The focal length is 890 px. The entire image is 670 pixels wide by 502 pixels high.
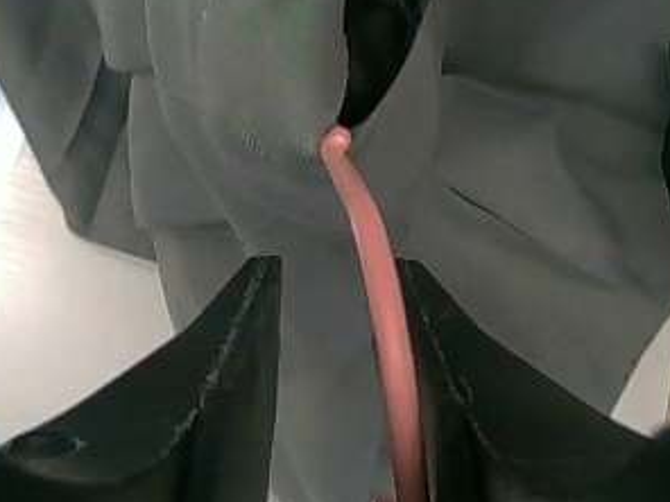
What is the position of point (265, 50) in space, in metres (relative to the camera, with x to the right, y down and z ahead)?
(-0.014, -0.040, 0.173)

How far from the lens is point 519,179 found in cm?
41.9

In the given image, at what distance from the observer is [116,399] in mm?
88

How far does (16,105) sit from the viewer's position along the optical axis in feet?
1.168

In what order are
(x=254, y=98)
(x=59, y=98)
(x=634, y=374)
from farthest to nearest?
(x=634, y=374) > (x=59, y=98) > (x=254, y=98)

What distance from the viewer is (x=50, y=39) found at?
35.2 cm

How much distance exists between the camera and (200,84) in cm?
18.3

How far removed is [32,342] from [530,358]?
0.793 ft

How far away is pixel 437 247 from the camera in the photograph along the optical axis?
1.362 feet

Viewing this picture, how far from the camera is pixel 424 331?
4.38 inches

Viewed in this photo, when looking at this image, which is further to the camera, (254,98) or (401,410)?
(254,98)

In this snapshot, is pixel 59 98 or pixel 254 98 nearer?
pixel 254 98

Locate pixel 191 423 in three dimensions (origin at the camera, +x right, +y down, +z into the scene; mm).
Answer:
(-13, 15, 81)

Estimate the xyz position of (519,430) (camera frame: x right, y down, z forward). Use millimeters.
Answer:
(16, 15, 78)

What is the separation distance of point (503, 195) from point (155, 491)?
1.222 ft

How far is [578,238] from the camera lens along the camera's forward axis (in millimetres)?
457

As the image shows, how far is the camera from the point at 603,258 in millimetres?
467

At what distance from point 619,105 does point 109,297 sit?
26.0 cm

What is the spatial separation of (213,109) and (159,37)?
2.3 cm

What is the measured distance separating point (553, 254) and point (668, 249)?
7.6 cm

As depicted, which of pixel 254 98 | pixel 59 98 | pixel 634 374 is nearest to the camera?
pixel 254 98

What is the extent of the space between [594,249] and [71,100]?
0.272m
